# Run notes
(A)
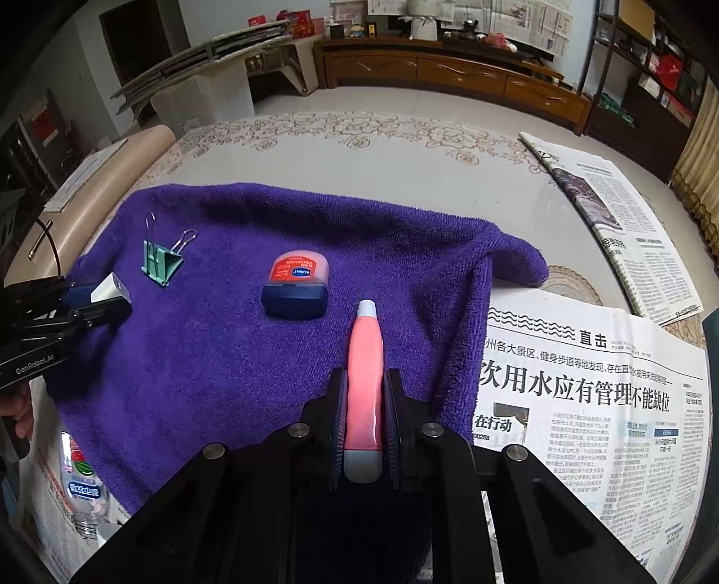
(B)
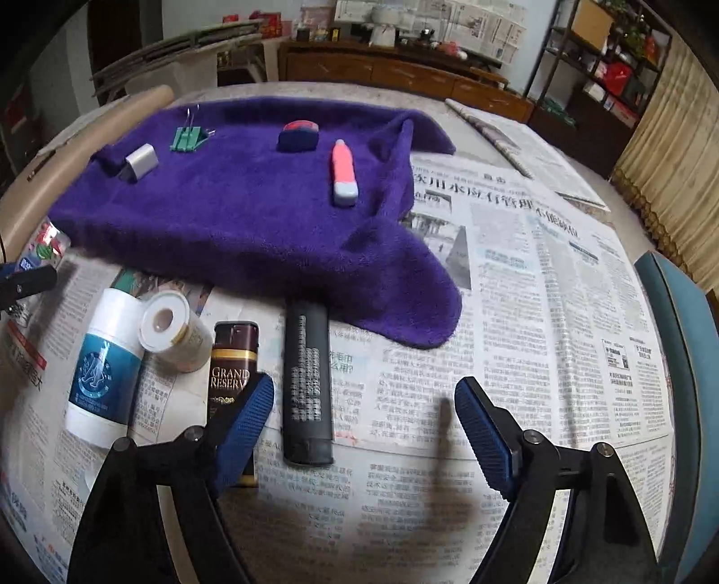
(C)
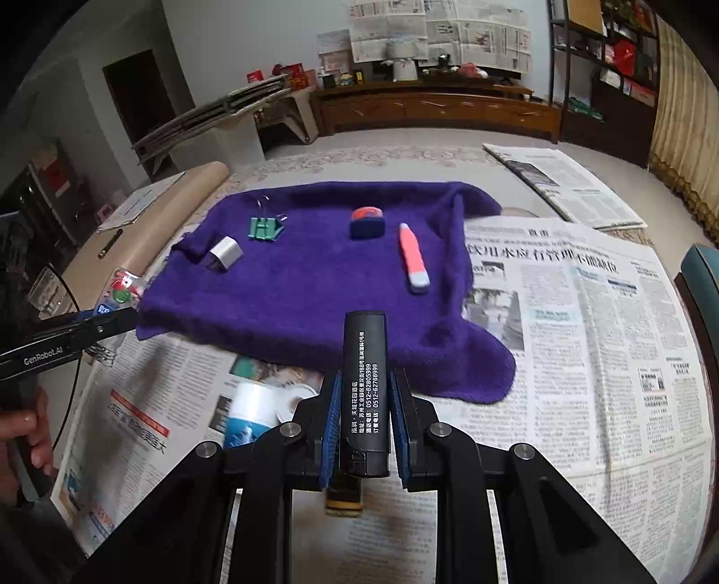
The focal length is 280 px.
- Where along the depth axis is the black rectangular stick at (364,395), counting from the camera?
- 4.3 inches
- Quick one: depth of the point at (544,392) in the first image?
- 4.9 inches
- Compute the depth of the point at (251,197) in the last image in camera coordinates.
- 13.6 inches
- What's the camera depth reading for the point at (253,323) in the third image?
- 7.6 inches
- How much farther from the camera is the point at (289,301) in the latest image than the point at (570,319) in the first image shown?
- 4.0 inches
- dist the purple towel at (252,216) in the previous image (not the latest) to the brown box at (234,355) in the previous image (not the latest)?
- 3.8 inches
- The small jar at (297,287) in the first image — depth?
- 5.4 inches
